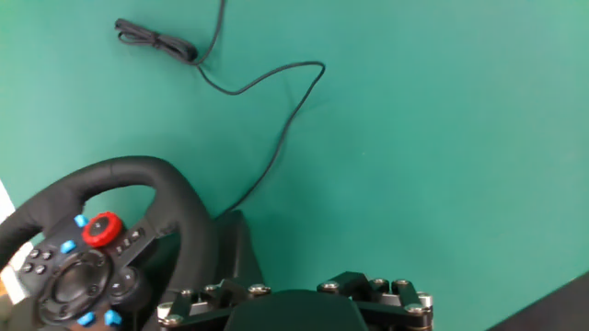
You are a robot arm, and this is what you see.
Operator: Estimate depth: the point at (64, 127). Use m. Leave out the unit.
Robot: 0.535
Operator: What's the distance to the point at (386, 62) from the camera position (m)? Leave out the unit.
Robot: 0.509
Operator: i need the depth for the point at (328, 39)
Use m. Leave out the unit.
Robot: 0.511
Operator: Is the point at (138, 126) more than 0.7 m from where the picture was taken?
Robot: no
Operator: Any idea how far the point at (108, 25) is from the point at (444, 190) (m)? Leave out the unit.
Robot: 0.468
